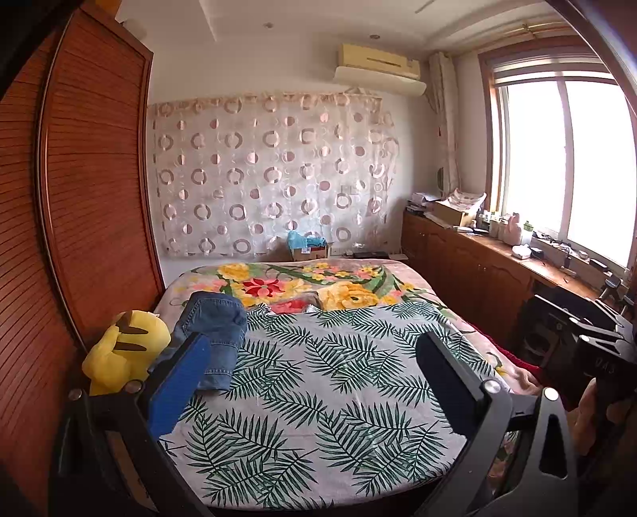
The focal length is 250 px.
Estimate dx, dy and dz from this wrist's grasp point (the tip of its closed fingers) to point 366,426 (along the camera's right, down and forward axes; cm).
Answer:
(7.4, 18.5, 15.2)

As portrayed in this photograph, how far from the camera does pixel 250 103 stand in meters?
1.659

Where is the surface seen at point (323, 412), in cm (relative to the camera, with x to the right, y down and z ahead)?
(1.6, 20.9, 31.1)

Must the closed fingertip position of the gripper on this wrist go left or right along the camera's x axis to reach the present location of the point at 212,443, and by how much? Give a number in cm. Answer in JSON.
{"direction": "left", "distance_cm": 14.4}

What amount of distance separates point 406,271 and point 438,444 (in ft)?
4.390

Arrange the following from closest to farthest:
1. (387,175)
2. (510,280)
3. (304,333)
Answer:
(304,333) < (510,280) < (387,175)

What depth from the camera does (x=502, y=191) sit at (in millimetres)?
1473

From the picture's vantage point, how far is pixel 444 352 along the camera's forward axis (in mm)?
87

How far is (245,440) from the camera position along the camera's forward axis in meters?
0.273

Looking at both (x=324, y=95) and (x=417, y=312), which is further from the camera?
(x=324, y=95)

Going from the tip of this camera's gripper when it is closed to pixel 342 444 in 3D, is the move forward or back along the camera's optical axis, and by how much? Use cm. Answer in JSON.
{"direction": "forward", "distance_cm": 12.8}

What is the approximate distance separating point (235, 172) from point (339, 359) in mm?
1864

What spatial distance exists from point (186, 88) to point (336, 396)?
7.825 ft

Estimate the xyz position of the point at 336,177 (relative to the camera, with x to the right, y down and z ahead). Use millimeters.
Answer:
(207, -778, 2026)

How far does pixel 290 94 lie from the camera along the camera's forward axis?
5.531 ft

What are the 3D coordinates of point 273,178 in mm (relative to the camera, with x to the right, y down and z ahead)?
(-326, -749, 1947)

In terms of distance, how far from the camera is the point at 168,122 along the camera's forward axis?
1565mm

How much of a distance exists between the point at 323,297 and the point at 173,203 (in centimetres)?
158.2

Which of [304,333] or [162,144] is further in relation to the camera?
[162,144]

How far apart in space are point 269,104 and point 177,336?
1.964 meters

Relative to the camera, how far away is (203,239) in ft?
6.625

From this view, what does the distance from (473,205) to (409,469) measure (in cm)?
193.3

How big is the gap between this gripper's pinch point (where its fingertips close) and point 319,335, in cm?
36.7

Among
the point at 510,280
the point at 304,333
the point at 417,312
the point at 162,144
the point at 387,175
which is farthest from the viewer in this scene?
the point at 387,175

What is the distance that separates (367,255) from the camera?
7.152 ft

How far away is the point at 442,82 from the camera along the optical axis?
1.486 metres

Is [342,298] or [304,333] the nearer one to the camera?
[304,333]
